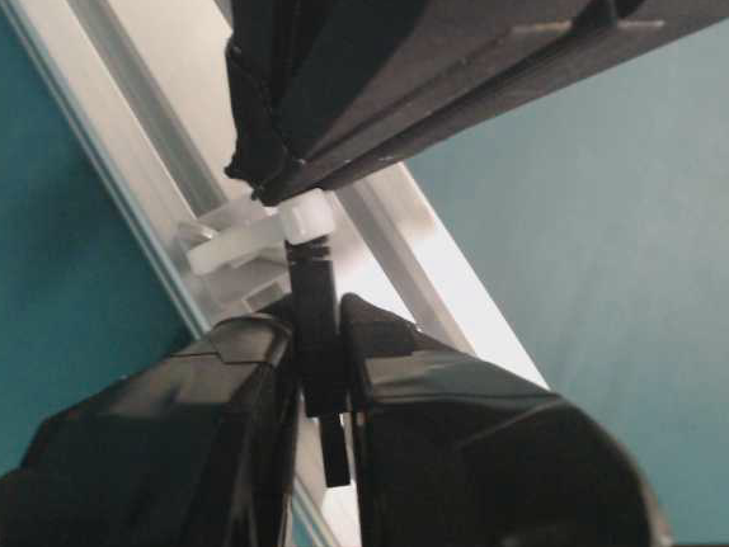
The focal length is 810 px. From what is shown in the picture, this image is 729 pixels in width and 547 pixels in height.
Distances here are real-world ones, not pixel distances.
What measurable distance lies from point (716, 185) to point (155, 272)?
0.497ft

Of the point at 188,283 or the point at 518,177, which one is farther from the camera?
the point at 518,177

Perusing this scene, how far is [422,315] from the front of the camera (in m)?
0.163

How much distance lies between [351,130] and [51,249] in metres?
0.116

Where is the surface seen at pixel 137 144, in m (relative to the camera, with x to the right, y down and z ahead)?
(-0.047, -0.027, 0.167)

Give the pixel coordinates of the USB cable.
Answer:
[316,282]

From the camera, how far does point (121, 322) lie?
181mm

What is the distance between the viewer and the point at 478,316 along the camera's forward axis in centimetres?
16.5

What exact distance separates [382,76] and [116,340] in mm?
123

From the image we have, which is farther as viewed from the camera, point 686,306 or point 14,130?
point 686,306

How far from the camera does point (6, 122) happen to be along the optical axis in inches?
7.41

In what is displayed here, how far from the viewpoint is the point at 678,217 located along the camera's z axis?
21.8 cm

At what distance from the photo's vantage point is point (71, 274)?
182mm

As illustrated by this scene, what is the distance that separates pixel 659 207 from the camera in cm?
21.8

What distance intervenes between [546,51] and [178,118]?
10.4 cm

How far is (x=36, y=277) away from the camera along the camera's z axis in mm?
180

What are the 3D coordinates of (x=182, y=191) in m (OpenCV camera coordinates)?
(-0.037, -0.017, 0.165)
